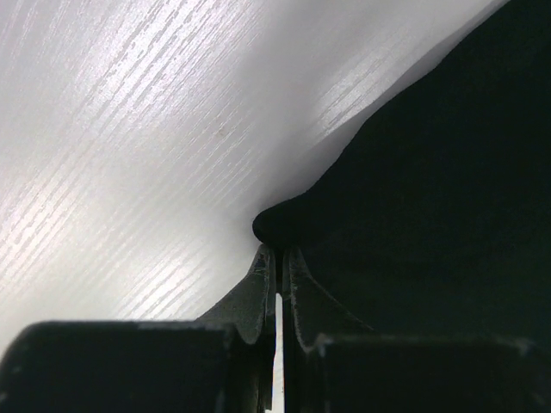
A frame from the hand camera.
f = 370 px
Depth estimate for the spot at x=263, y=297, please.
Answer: 9.1 cm.
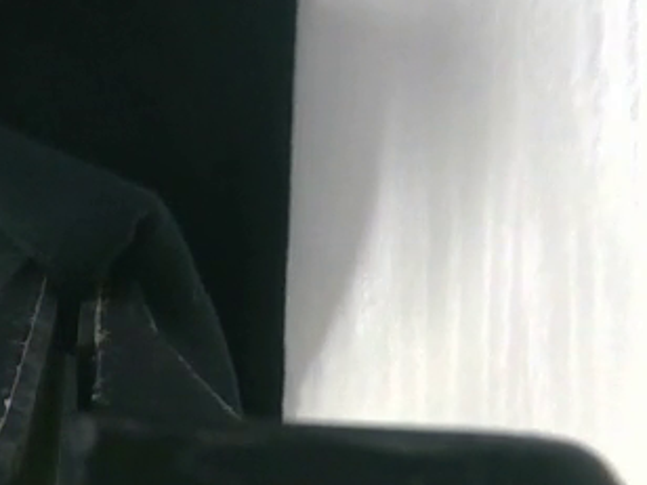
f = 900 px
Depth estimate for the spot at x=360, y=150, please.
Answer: 19.4 cm.
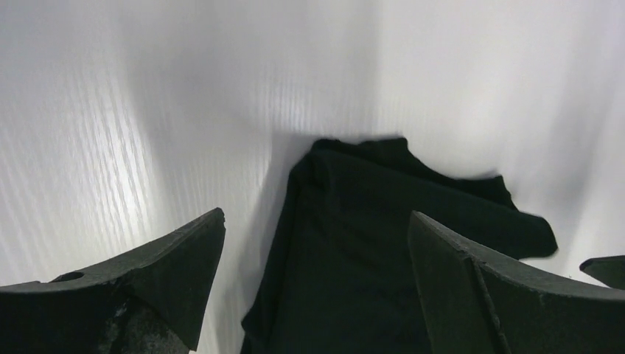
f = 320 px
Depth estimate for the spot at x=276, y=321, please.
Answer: 24.8 cm.
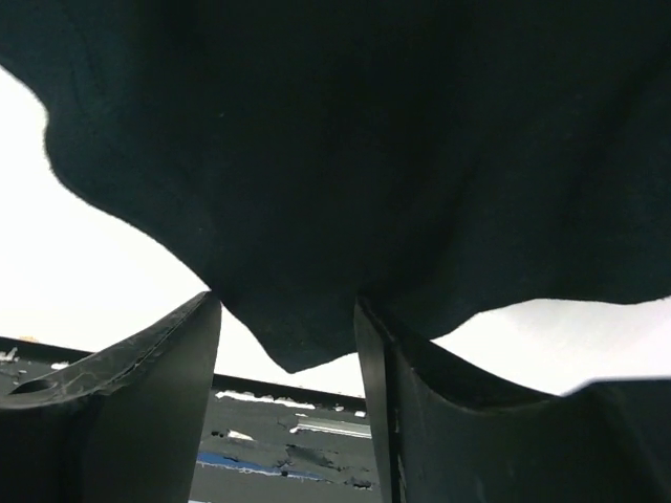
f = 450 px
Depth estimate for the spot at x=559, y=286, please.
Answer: 14.4 cm.
